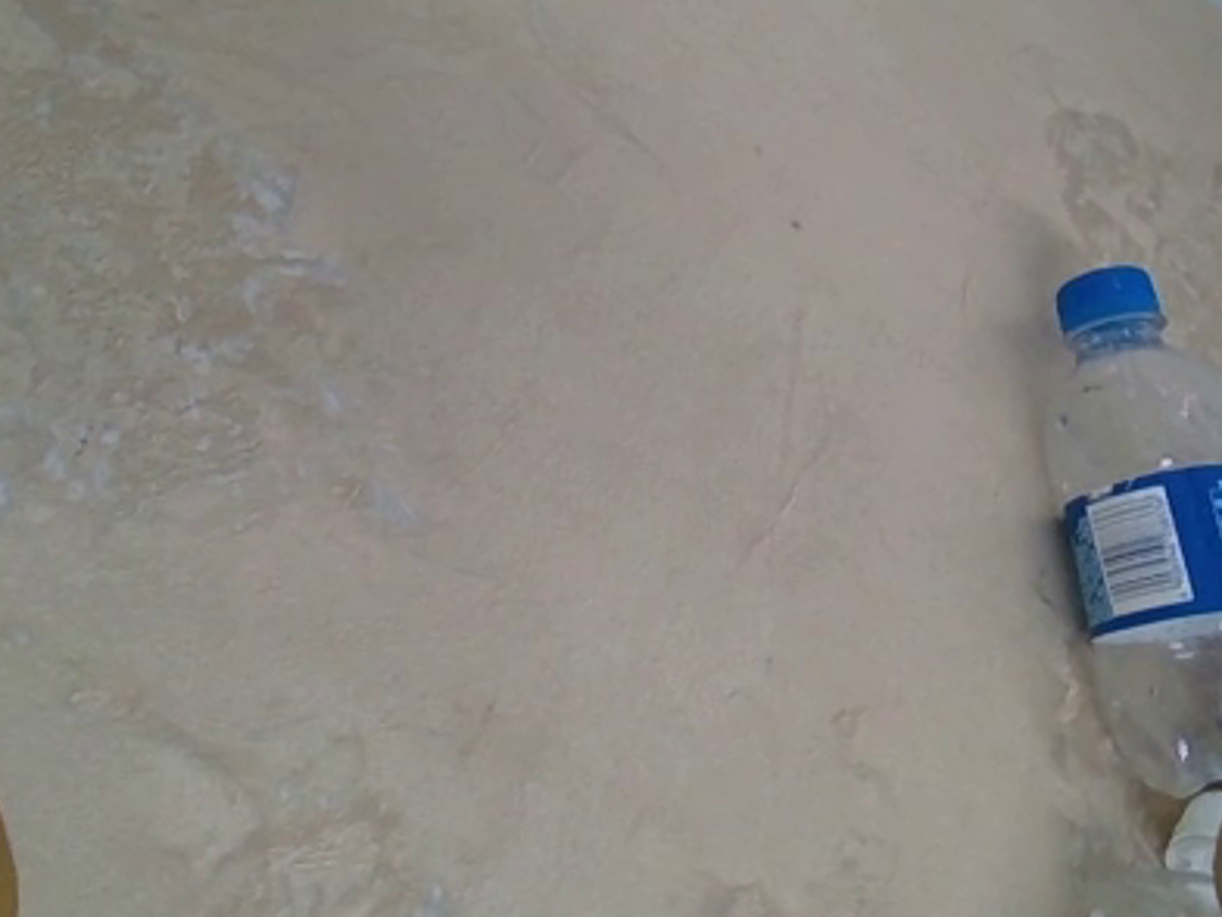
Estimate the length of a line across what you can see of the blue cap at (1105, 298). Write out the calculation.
Actual size ≈ 2.9 cm
Opposite edges: (1059, 305), (1155, 291)
Apparent size = √((1155 − 1059)² + (305 − 291)²) = 97 px
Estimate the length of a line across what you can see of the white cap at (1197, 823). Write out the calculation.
Actual size ≈ 2.2 cm
Opposite edges: (1187, 871), (1204, 794)
Apparent size = √((1204 − 1187)² + (871 − 794)²) = 79 px
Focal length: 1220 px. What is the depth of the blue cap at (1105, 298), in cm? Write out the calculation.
Distance from the camera = focal length × actual size / apparent size = 1220 × 2.9 / 97 = 36.5 cm
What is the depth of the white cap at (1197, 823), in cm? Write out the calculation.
Distance from the camera = focal length × actual size / apparent size = 1220 × 2.2 / 79 = 34.0 cm
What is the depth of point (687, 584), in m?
0.305
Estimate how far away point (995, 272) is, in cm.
40.9
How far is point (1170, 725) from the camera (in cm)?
33.8
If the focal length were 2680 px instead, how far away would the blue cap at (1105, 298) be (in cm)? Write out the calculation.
Distance from the camera = focal length × actual size / apparent size = 2680 × 2.9 / 97 = 80.1 cm
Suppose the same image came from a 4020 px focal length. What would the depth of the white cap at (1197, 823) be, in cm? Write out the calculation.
Distance from the camera = focal length × actual size / apparent size = 4020 × 2.2 / 79 = 111.9 cm
